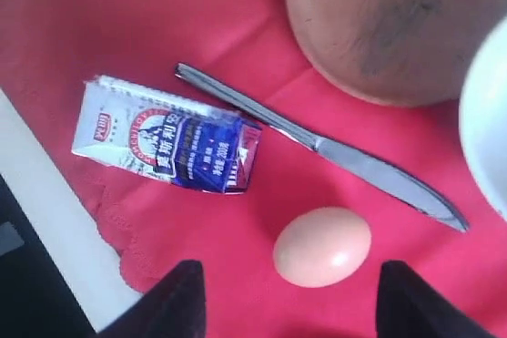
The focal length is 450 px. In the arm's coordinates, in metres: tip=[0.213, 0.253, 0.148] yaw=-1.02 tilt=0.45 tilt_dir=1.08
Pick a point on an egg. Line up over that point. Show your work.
Egg: at (324, 244)
Spot straight below the gripper: (342, 237)
Error right in the image ≈ -0.010 m
Error up in the image ≈ -0.005 m
Image right, in the arm's axes = (cos(yaw), sin(yaw)) = (cos(-1.02), sin(-1.02)) = (0.523, -0.852)
Image up, in the arm's axes = (-sin(yaw), cos(yaw)) = (0.852, 0.523)
Move = error right · image right + error up · image up = -0.010 · (0.523, -0.852) + (-0.005) · (0.852, 0.523) = (-0.009, 0.006) m
New position = tip + move = (0.213, 0.253) + (-0.009, 0.006) = (0.204, 0.259) m
Length of the move = √((-0.009)² + 0.006²) = 0.011 m
Lined up before moving (within 0.02 m)? 0.011 < 0.02, so yes
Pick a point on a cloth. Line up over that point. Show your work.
Cloth: at (76, 24)
Spot straight below the gripper: (342, 237)
Error right in the image ≈ -0.200 m
Error up in the image ≈ 0.140 m
Image right, in the arm's axes = (cos(yaw), sin(yaw)) = (cos(-1.02), sin(-1.02)) = (0.523, -0.852)
Image up, in the arm's axes = (-sin(yaw), cos(yaw)) = (0.852, 0.523)
Move = error right · image right + error up · image up = -0.200 · (0.523, -0.852) + 0.140 · (0.852, 0.523) = (0.015, 0.244) m
New position = tip + move = (0.213, 0.253) + (0.015, 0.244) = (0.228, 0.497) m
Length of the move = √(0.015² + 0.244²) = 0.244 m
Lined up before moving (within 0.02 m)? 0.244 ≥ 0.02, so no
